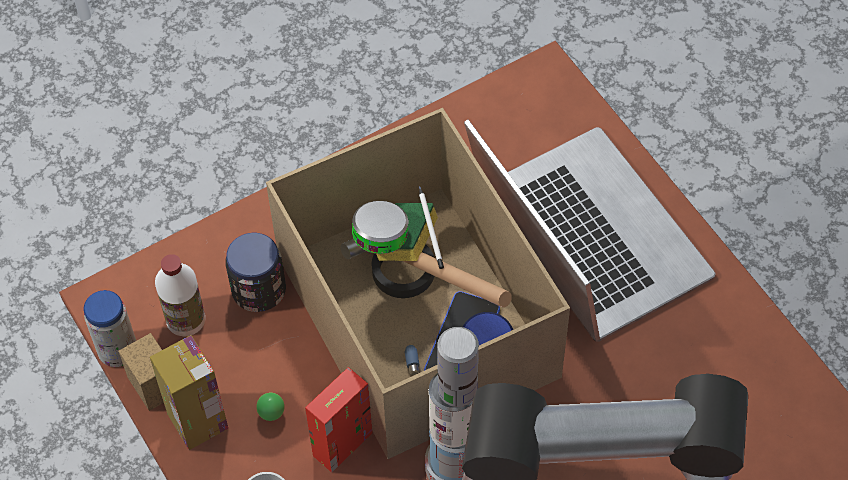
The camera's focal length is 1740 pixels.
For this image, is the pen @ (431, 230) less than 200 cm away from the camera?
no
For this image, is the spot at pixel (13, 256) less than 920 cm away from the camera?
yes
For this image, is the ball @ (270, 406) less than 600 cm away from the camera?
yes
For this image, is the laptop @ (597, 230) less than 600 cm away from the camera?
yes
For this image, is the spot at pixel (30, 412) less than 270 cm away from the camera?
no
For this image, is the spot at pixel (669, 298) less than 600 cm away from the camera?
yes
